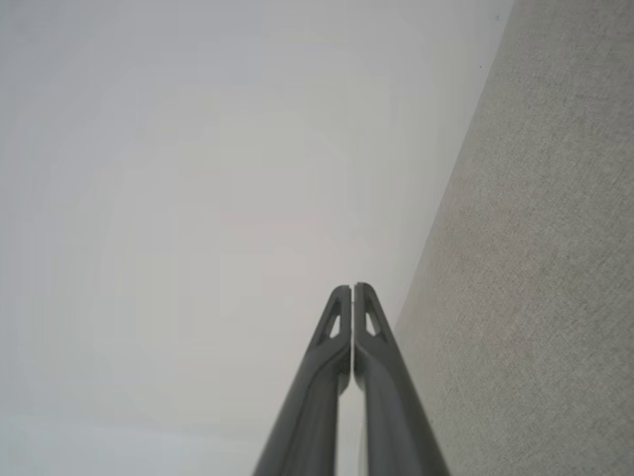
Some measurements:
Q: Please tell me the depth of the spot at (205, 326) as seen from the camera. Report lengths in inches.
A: 26.8 inches
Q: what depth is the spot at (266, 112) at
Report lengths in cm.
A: 52.2 centimetres
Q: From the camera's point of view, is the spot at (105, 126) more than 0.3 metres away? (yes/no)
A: Yes
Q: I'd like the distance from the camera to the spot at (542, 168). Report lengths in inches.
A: 8.0 inches
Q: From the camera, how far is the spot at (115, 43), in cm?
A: 45.7 centimetres
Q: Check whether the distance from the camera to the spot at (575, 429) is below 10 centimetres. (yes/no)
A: No
